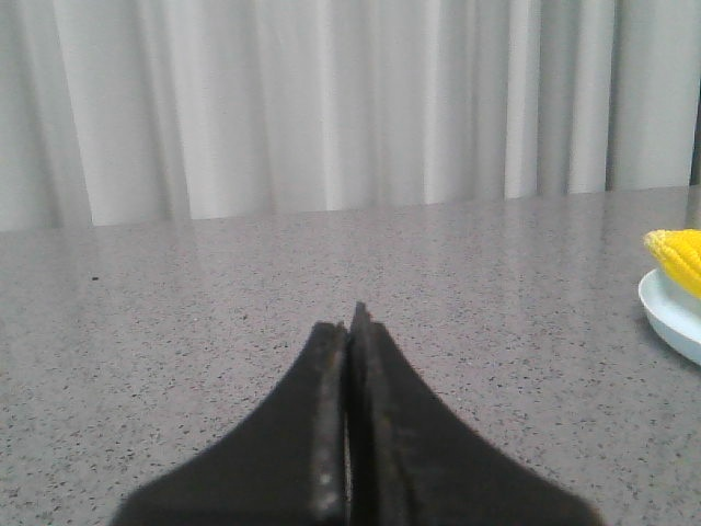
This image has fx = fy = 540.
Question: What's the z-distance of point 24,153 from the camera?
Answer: That's 28.1 in.

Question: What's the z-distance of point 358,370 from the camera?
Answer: That's 4.1 in.

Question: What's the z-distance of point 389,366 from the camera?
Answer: That's 3.8 in.

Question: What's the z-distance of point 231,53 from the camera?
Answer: That's 26.8 in.

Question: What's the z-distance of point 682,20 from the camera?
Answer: That's 26.6 in.

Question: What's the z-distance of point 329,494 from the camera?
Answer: That's 2.3 in.

